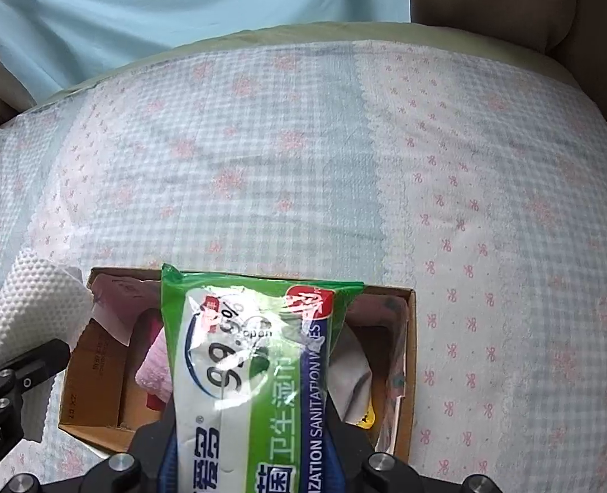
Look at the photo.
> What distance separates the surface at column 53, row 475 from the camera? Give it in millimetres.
292
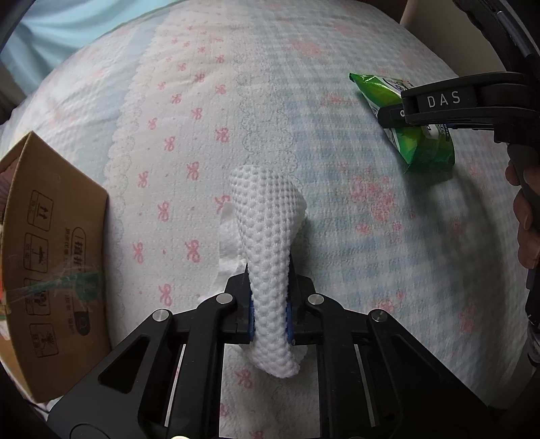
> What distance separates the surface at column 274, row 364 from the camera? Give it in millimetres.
71
